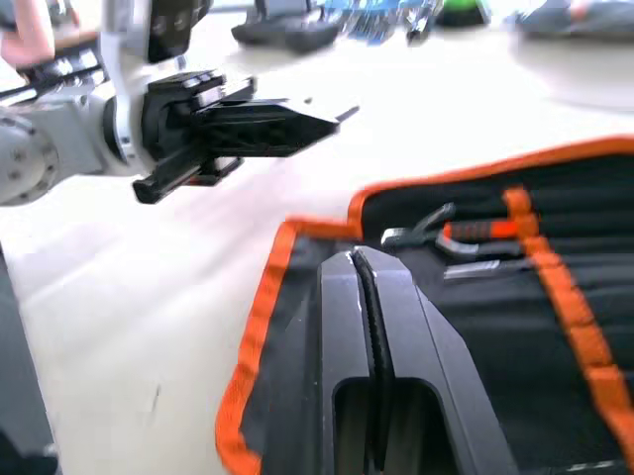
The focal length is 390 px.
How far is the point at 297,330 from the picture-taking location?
6.8 centimetres

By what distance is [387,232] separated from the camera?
22.3 cm

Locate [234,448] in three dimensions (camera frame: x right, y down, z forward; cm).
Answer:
(-2.9, 7.6, 13.7)

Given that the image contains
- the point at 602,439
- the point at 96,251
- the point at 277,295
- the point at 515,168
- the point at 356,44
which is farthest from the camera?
the point at 356,44

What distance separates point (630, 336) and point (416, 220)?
0.364 feet

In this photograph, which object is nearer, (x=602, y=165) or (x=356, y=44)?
(x=602, y=165)

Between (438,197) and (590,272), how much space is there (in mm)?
84

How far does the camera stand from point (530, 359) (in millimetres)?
144

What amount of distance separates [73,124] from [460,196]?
0.230 metres

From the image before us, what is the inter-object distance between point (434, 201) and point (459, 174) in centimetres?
2.5

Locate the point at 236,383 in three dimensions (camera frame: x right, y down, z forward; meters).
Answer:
(-0.032, 0.060, 0.155)

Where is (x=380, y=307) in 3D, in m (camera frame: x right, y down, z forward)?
(0.011, 0.013, 0.068)

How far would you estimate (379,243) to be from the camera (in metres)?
0.220

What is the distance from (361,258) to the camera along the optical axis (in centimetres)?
8.4

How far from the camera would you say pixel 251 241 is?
0.235 metres

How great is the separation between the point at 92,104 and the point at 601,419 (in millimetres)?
282

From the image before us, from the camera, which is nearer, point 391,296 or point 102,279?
point 391,296

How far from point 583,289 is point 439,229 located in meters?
0.075

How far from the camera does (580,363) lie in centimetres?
13.9

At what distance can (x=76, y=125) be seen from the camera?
0.229 metres

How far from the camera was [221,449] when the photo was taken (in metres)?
0.136

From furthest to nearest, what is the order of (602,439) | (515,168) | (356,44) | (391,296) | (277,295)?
1. (356,44)
2. (515,168)
3. (277,295)
4. (602,439)
5. (391,296)
